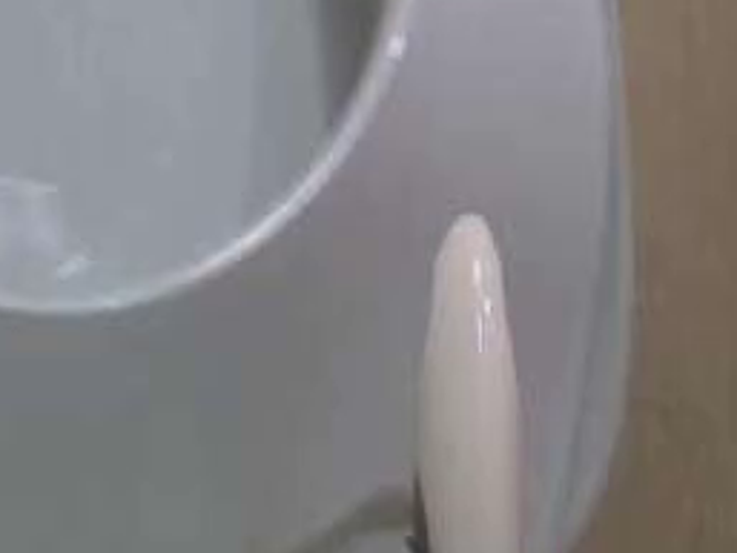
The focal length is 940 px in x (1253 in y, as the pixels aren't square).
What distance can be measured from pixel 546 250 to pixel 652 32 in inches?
13.85

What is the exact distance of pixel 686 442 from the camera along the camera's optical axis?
53.6 centimetres

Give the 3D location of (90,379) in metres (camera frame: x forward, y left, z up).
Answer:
(0.215, 0.062, -0.018)

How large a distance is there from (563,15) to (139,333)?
0.169 meters

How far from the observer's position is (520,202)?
0.947 feet

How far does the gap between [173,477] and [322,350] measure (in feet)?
0.153

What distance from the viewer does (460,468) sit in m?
0.174

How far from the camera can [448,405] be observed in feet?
0.581

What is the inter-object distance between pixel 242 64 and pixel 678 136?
35.3 centimetres

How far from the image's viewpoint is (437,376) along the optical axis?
18.0 cm

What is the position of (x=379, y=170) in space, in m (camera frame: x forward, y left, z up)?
(0.258, -0.004, 0.022)

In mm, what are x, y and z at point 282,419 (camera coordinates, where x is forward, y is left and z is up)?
(248, 22, -29)

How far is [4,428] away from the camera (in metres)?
0.206

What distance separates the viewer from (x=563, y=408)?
0.991 ft

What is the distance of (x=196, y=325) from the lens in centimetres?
22.8

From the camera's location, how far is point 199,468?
236 mm

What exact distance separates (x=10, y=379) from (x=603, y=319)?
192mm

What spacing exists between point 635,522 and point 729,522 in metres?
0.064
